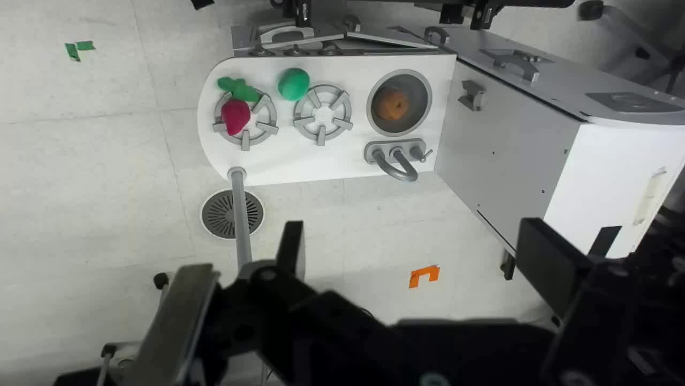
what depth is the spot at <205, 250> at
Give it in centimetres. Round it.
150
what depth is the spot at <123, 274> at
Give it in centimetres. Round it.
148
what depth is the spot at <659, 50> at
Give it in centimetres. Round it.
139
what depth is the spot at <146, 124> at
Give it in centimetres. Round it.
122
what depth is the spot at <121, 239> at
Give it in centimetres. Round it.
140
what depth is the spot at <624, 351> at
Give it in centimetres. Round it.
8
